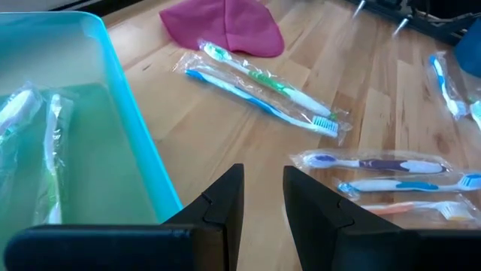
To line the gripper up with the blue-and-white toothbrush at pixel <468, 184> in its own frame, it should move 0.24 meters right and 0.08 meters down.
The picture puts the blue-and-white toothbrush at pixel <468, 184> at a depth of 0.26 meters.
